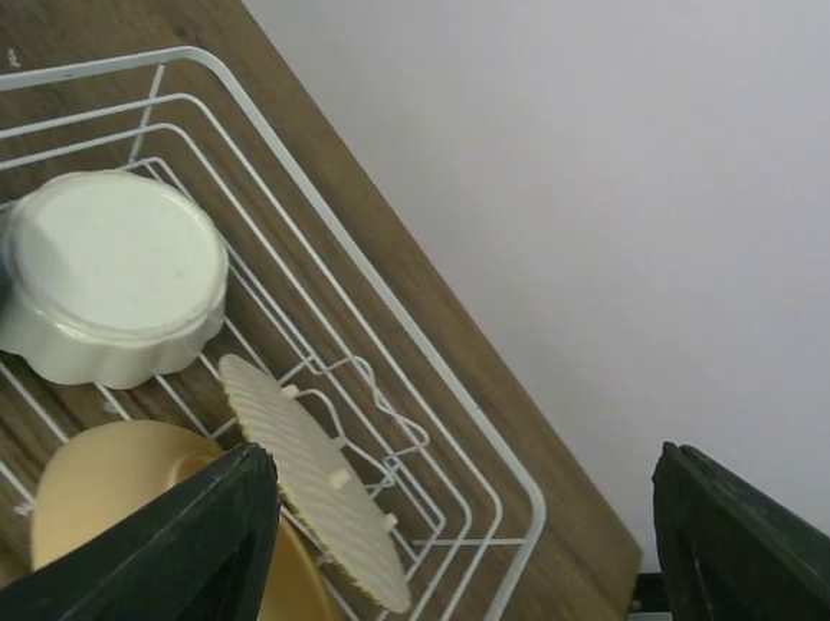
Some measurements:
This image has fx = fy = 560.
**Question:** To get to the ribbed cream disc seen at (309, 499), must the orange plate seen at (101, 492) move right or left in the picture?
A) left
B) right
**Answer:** B)

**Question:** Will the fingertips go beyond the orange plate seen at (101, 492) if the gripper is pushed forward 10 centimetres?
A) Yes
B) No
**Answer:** A)

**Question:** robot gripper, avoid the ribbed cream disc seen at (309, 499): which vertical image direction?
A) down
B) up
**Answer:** B)

